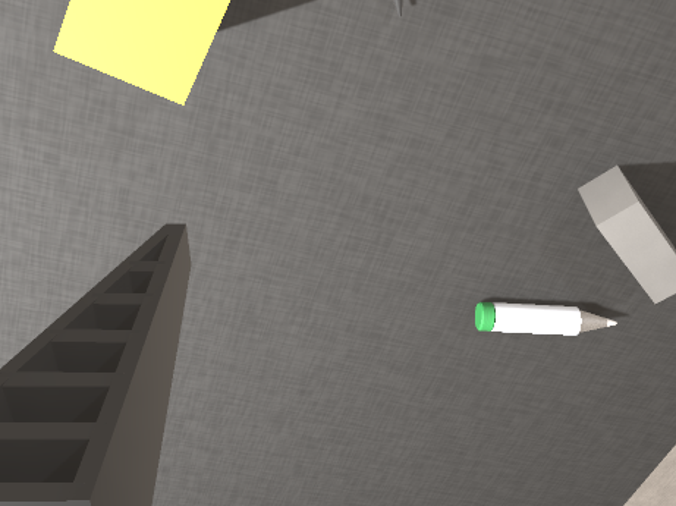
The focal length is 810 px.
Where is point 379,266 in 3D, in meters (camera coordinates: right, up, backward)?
(0.024, -0.008, -0.474)

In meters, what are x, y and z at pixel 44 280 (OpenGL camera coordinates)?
(-0.171, -0.016, -0.472)

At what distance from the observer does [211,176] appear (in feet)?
1.415

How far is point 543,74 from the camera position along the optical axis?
0.401 meters

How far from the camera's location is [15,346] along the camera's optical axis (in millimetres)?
504

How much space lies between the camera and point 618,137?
0.425 m

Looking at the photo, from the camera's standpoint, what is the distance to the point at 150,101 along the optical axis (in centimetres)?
40.3

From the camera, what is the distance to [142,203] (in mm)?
440

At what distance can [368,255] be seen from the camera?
1.539ft

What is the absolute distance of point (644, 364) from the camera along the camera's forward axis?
21.02 inches

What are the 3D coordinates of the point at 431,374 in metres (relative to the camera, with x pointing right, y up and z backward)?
(0.061, -0.079, -0.533)

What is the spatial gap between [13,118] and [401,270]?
0.227 meters

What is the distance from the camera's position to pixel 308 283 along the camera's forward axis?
48.1cm
